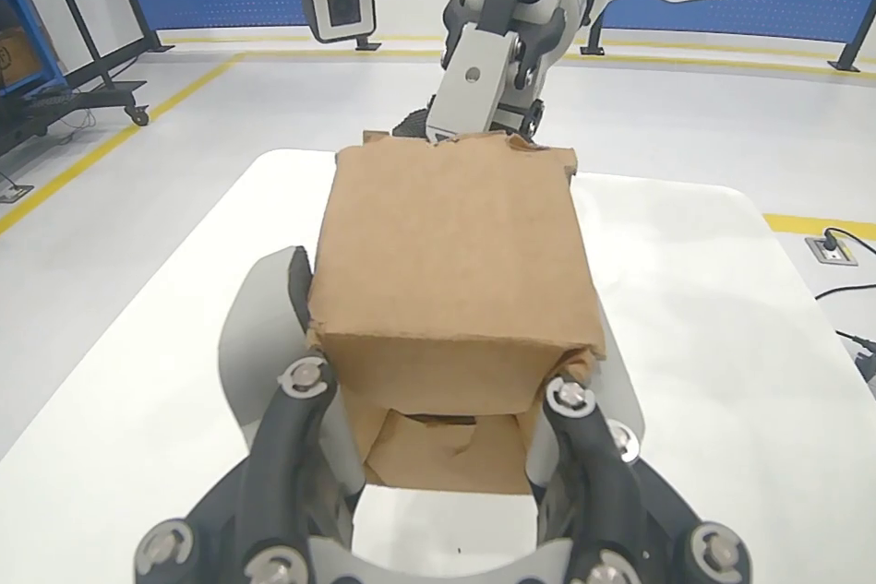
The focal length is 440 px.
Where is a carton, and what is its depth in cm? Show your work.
Pixel: (451, 256)
Edges: (310, 313), (598, 313)
Size in pixels = 598 - 310 = 288 px
Real size ≈ 6.4 cm
Distance = focal length · real size / size in pixels = 440 · 6.4 / 288 = 9.8 cm
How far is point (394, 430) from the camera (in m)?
0.131
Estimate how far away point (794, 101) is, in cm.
208.7
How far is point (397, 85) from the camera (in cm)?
229.6
